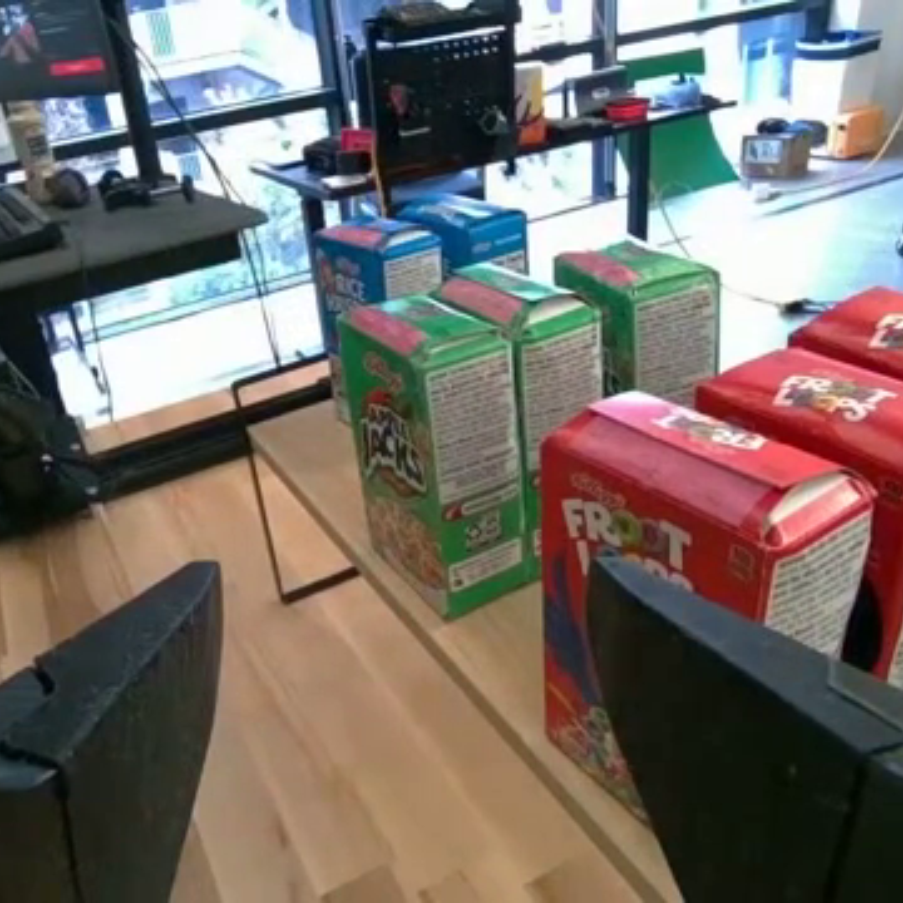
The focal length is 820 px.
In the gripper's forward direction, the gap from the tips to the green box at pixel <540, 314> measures 21.6 cm.
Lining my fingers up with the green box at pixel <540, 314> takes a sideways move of 6.7 cm right.
